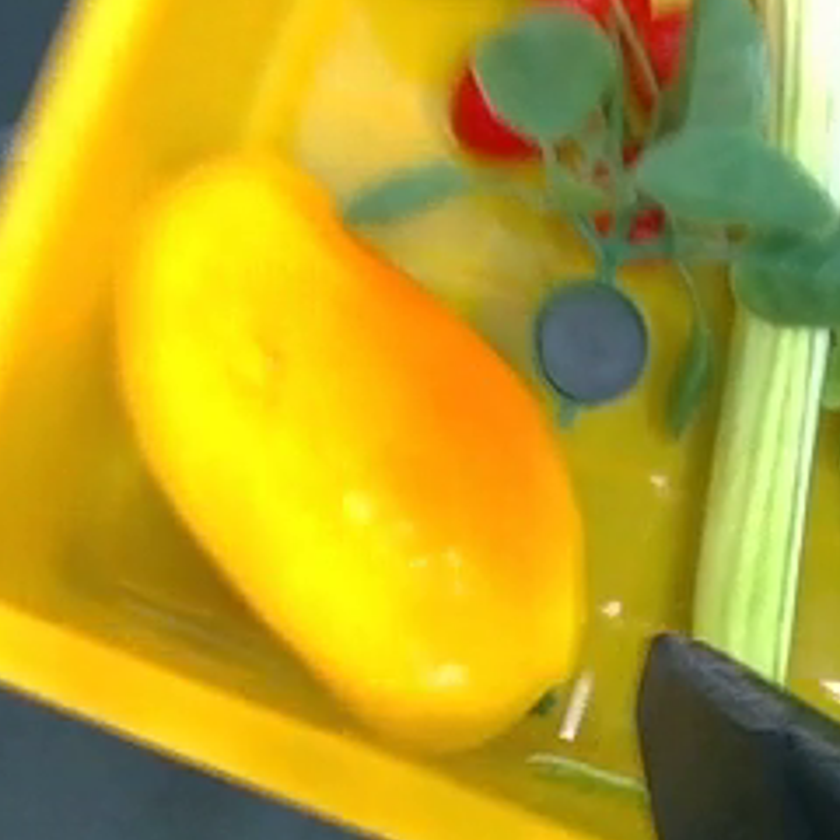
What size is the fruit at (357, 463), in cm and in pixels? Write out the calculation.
True span ≈ 10.9 cm
Opposite edges: (134, 227), (562, 679)
Span in the image = √((562 − 134)² + (679 − 227)²) = 622 px
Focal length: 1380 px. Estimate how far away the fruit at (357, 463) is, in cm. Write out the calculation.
Distance = focal length × true span / span in the image = 1380 × 10.9 / 622 = 24.2 cm
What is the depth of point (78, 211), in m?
0.235
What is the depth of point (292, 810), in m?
0.275
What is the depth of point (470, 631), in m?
0.218
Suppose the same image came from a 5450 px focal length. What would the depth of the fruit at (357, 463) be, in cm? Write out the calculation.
Distance = focal length × true span / span in the image = 5450 × 10.9 / 622 = 95.5 cm
